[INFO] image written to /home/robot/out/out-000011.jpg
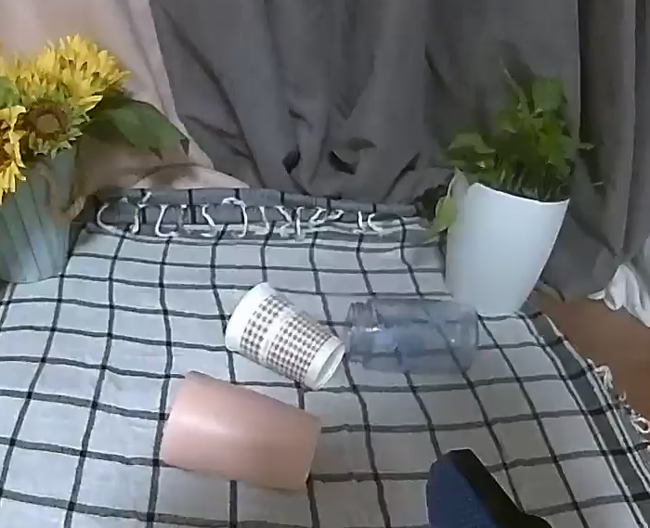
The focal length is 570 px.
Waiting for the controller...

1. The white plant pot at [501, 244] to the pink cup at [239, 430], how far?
About 37.1 cm.
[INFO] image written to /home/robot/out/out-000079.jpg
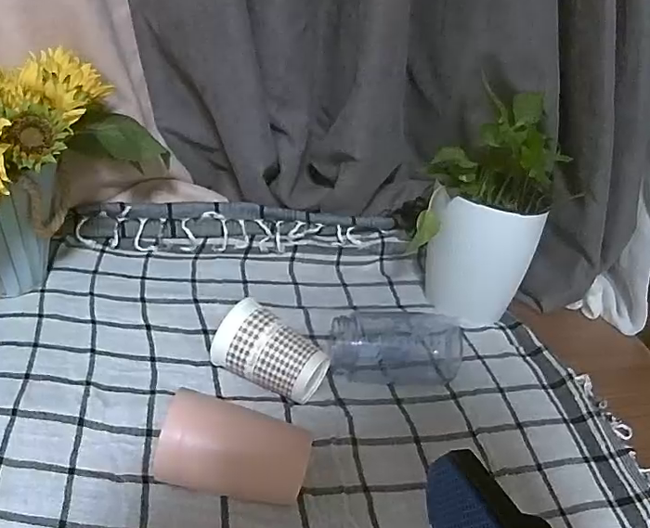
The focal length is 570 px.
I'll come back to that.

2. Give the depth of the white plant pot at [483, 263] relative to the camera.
About 63.3 cm.
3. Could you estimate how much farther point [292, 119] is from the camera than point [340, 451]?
About 23.8 cm.
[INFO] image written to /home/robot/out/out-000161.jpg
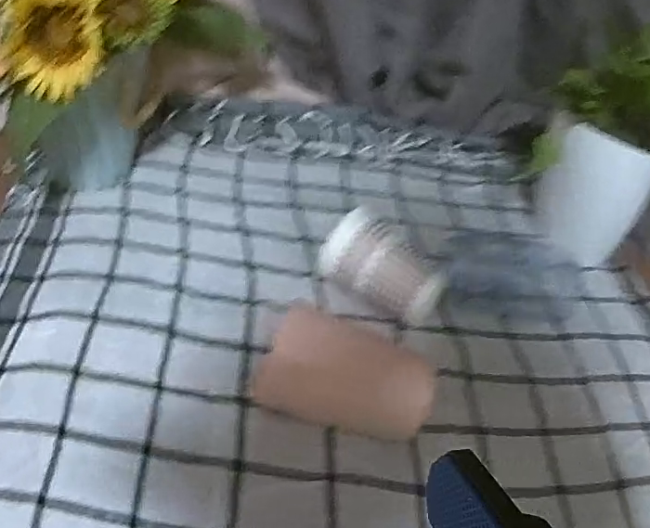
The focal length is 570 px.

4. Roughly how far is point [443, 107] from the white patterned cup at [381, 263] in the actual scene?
About 31.9 cm.
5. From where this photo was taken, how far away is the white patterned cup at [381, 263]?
About 45.7 cm.
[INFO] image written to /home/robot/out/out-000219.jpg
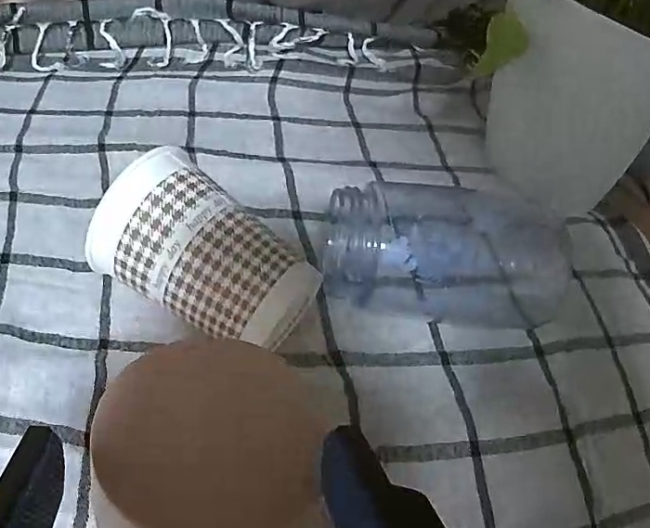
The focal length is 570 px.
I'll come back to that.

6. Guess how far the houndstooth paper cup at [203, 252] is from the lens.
About 23.4 cm.
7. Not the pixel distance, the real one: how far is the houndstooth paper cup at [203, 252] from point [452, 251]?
About 12.0 cm.
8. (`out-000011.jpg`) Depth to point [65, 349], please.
About 50.9 cm.
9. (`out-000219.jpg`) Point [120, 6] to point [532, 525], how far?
About 47.3 cm.
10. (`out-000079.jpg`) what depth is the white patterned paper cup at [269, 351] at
About 49.6 cm.
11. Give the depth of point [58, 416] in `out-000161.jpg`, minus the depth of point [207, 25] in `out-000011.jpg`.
-28.4 cm.
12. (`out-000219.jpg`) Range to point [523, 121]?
About 38.3 cm.
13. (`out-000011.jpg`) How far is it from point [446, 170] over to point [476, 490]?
About 74.5 cm.
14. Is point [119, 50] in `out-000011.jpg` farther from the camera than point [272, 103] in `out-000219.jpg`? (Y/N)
Y.
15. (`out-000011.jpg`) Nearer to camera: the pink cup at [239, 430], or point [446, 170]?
The pink cup at [239, 430].
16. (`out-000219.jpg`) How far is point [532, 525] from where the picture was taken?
About 23.3 cm.
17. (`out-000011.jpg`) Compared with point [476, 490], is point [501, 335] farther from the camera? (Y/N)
Y.
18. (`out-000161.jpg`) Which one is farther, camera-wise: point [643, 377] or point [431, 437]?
Point [643, 377].
